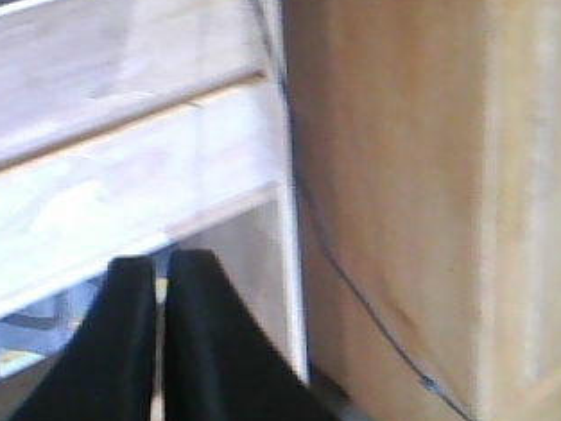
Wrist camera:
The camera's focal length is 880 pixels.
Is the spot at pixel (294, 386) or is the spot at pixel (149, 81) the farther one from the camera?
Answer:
The spot at pixel (149, 81)
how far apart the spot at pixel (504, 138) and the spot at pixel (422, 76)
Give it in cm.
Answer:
10.8 cm
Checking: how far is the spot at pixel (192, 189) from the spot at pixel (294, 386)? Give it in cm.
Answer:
78.7 cm
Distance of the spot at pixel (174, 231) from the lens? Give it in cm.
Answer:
88.6 cm
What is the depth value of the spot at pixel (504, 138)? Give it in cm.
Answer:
98.7 cm
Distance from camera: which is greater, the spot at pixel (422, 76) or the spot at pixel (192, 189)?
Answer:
The spot at pixel (422, 76)
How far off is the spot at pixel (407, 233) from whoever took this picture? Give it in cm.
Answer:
99.6 cm
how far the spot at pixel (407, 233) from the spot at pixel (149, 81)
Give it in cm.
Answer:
32.5 cm
